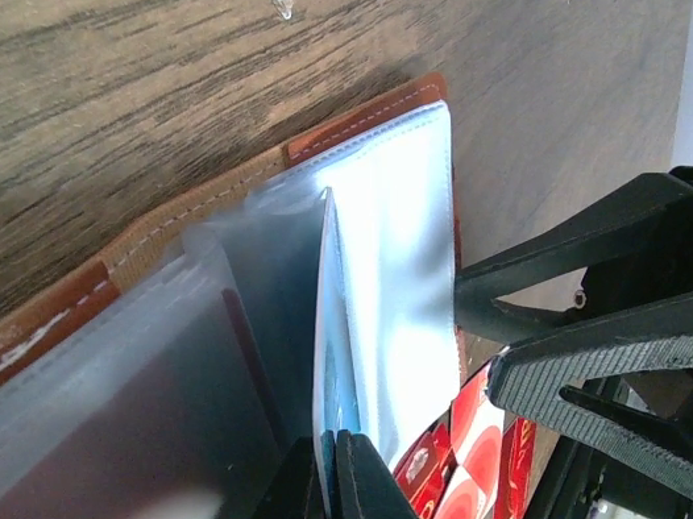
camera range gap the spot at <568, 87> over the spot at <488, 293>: 80 millimeters.
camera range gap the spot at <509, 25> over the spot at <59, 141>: 103 millimeters.
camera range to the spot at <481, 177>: 174 millimeters.
